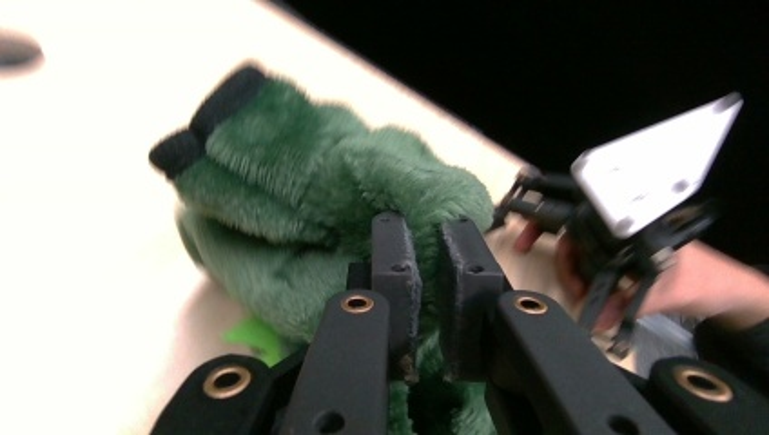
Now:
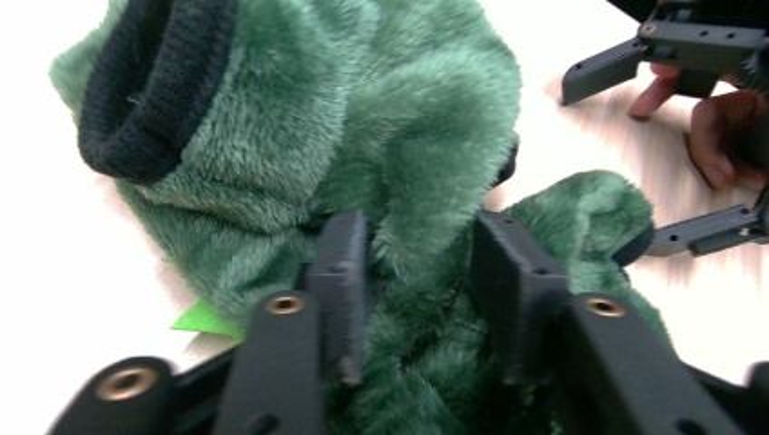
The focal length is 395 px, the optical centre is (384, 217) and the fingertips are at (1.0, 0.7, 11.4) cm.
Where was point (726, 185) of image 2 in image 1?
[579, 299]
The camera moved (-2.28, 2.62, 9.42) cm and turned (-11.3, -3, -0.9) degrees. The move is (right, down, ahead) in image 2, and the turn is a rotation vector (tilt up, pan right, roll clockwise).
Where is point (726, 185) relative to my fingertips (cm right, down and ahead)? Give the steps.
Same point in image 1: (579, 299)
Lens distortion: small
Without the rotation = (579, 299) rotated by (11.3, 3, 0.9) degrees = (600, 224)
Disparity in x = 600 - 726 = -126 px
Pixels from centre = 600 - 384 = 216 px
Depth = (focal length * move right - pixels from centre * move ahead) / disparity = (395 * (-2.28) - 216 * 9.42) / (-126) = (-900.6 - 2034.72) / (-126) = -2935.32 / (-126) = 23.3 cm
Right of the camera ≈ 20.4 cm
Down from the camera ≈ -1.9 cm
From the fingertips = (right, down, depth) - fingertips = (20.4, -1.9, 23.3) - (1.0, 0.7, 11.4) = (19.4, -2.6, 11.9) cm
Is that point where the fingertips would close? no
